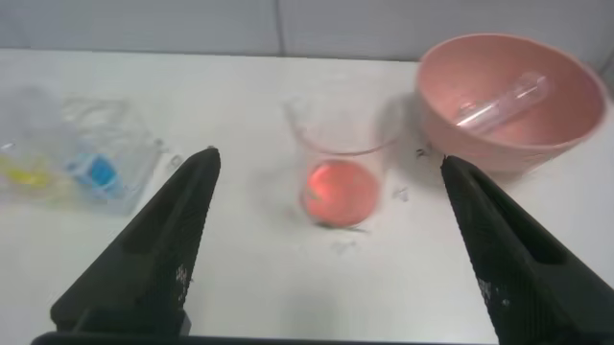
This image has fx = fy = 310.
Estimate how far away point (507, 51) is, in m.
0.31
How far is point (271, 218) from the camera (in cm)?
28.5
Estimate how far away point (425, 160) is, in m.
0.31
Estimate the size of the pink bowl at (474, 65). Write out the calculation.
Physical size ~ 14.2 cm
Opposite edges: (420, 103), (604, 103)
Size in pixels = 604 - 420 = 184 px
